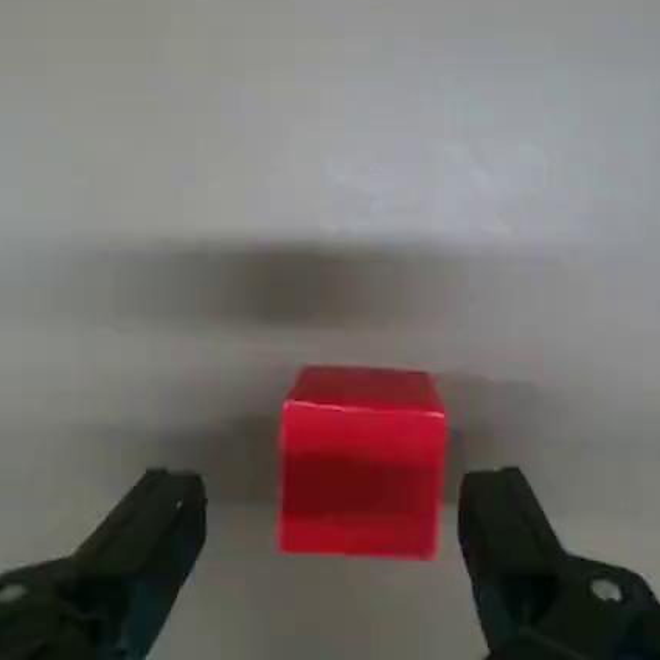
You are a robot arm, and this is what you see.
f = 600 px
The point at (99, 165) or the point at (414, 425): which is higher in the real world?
the point at (414, 425)
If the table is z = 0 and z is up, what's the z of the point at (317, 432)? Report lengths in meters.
0.050 metres
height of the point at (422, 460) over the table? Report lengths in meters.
0.050 metres
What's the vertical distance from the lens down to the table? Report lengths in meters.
0.218 metres
